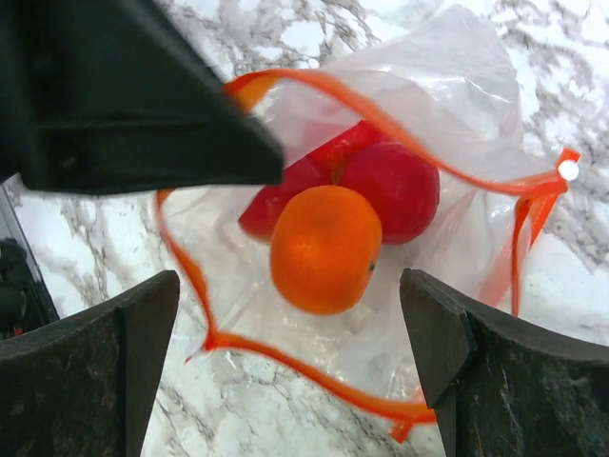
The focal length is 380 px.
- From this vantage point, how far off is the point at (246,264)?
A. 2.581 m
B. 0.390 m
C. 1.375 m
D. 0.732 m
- B
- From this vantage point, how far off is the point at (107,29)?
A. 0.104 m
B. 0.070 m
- A
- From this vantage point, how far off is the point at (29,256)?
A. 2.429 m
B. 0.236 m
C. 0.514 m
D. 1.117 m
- C
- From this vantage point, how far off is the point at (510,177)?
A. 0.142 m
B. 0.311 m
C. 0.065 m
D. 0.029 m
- B
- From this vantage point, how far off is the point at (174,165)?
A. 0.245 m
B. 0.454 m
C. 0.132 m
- C
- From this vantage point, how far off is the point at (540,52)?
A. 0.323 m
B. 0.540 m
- A
